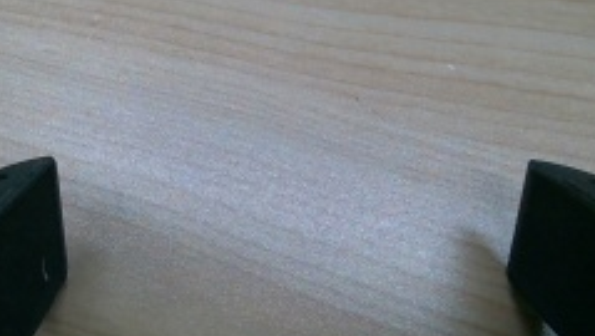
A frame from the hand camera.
- Find the distance between point 384,182 and the camera. (Unit: centimetres) Just the number.
= 11.4
- I need to know which is nearer the camera, point 444,41 or point 571,187.
= point 571,187
- Tell me the distance from the viewpoint to point 255,319. (Unit: centimetres) Just the number.
= 10.0
